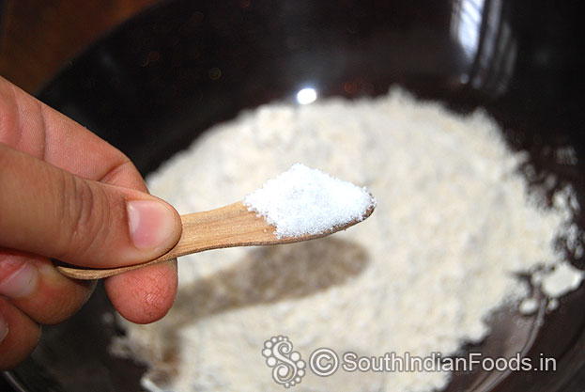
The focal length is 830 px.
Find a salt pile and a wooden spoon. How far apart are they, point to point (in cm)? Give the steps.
Salt pile: at (308, 202), depth: about 20.2 cm
Wooden spoon: at (211, 238), depth: about 20.5 cm
Offset across the image: about 2.5 cm
Depth offset = 20.5 - 20.2 = 0.3 cm
Straight-line distance = sqrt(offset across the image^2 + depth offset^2) = sqrt(2.5^2 + 0.3^2) = 2.5 cm
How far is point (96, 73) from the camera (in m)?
0.289
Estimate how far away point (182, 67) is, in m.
0.302
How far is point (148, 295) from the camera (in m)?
0.221
